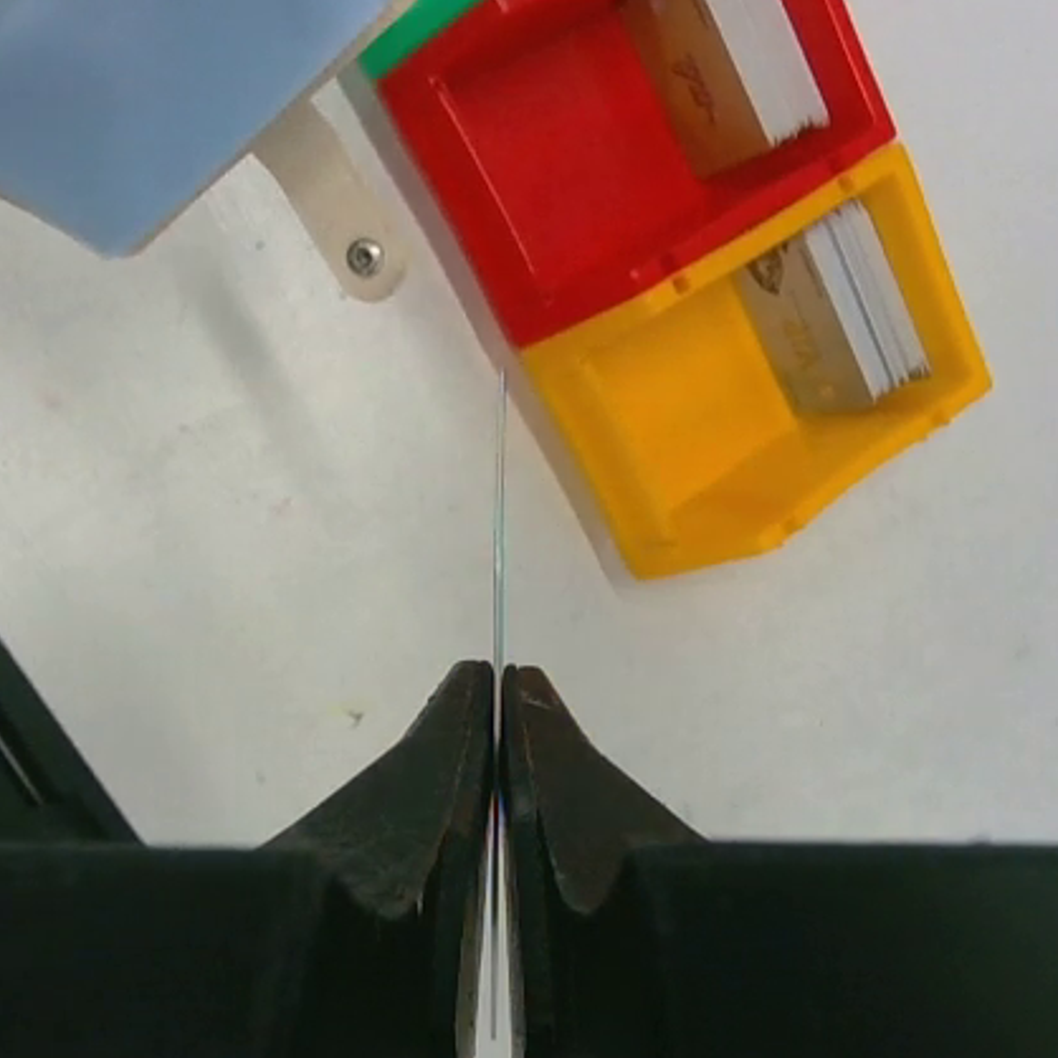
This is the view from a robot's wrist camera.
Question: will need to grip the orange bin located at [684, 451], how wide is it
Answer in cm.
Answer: It measures about 11.8 cm.

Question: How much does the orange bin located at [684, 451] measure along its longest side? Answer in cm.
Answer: I'd say 18.3 cm.

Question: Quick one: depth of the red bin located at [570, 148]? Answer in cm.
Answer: 44.9 cm from the camera.

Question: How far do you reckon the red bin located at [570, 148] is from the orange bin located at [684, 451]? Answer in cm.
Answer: My estimate is 15.0 cm.

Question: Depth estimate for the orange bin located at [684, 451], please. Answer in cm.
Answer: Maybe 48.8 cm.

